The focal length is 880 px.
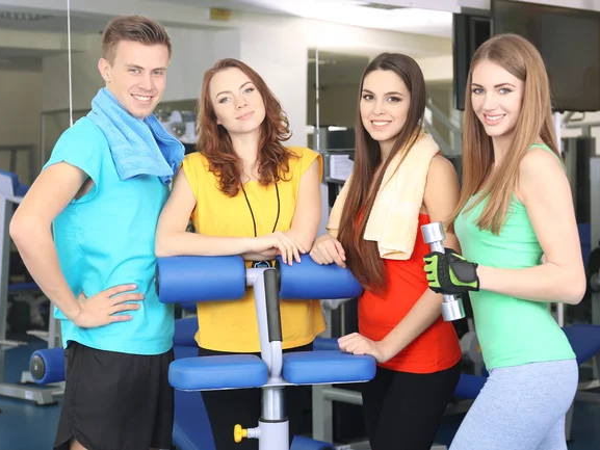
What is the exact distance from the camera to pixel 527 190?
5.75 ft

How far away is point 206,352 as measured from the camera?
210cm

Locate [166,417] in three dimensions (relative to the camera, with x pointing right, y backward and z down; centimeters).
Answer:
(-32, -214, 47)

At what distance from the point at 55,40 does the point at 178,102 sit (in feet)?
2.20

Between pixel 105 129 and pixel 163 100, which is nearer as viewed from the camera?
pixel 105 129

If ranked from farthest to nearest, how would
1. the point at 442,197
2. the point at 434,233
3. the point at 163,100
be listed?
the point at 163,100, the point at 442,197, the point at 434,233

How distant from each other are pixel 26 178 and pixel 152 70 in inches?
105

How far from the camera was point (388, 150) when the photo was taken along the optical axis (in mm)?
2177

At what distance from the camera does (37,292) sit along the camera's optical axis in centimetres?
511

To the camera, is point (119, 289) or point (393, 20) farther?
point (393, 20)

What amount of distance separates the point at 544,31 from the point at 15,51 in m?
3.02

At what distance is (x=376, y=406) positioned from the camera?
216 centimetres

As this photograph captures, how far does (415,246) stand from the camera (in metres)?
2.10

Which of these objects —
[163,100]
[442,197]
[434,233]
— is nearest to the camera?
[434,233]

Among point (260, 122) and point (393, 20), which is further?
point (393, 20)

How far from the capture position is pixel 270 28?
15.4 feet

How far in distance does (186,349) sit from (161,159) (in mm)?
1509

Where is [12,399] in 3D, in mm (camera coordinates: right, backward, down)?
(-1612, -4927, 981)

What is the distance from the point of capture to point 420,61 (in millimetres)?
5312

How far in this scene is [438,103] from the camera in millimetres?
5363

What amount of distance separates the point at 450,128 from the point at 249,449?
3652mm

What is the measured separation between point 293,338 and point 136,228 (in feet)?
1.49

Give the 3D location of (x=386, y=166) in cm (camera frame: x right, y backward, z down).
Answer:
(21, -213, -14)
